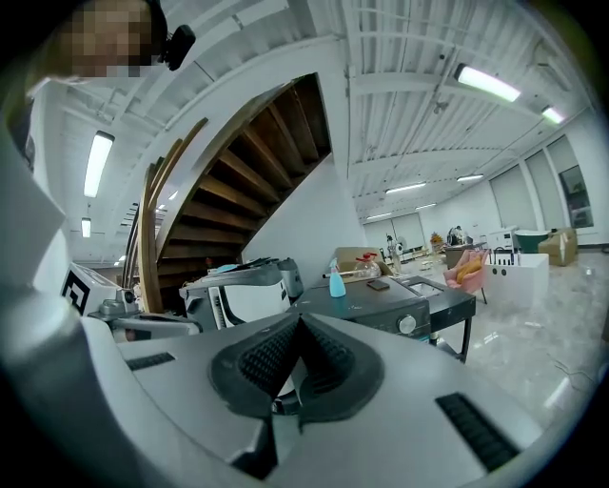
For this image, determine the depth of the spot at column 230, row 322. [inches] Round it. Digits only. 28
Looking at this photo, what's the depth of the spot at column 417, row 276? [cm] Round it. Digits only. 157
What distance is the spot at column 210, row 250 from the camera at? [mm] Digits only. 1703
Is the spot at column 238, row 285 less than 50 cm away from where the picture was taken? no
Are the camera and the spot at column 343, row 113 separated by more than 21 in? yes
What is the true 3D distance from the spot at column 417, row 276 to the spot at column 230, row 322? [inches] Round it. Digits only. 83
